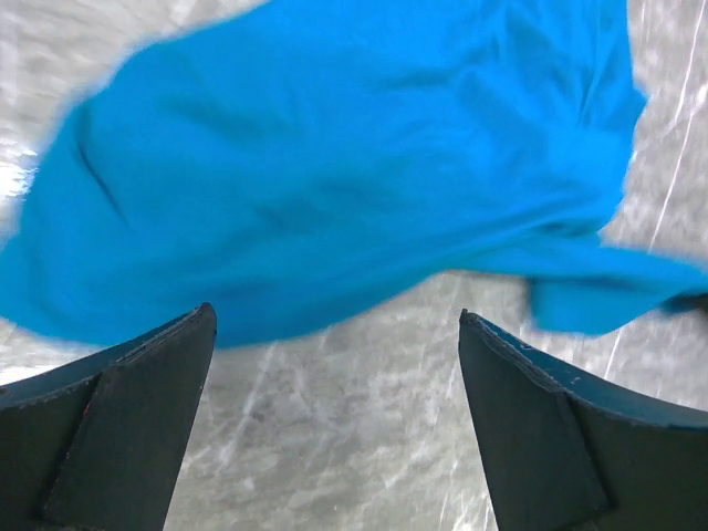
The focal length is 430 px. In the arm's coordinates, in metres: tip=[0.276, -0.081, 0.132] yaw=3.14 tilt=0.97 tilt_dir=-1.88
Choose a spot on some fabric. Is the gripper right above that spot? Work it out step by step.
Fabric: pixel (285, 163)
Spot straight below the gripper: (267, 302)
Gap right in the picture ≈ 0.007 m
Gap up in the picture ≈ 0.079 m
Picture right, in the arm's axes = (cos(yaw), sin(yaw)) = (cos(3.14), sin(3.14)) = (-1.000, 0.002)
Picture up, in the arm's axes = (-sin(yaw), cos(yaw)) = (-0.002, -1.000)
Move = gap right × picture right + gap up × picture up = 0.007 × (-1.000, 0.002) + 0.079 × (-0.002, -1.000) = (-0.007, -0.079) m
Target = tip + move = (0.276, -0.081) + (-0.007, -0.079) = (0.269, -0.160) m
Length of the move = √((-0.007)² + (-0.079)²) = 0.079 m
Lined up (within 0.02 m)? 0.079 ≥ 0.02, so no
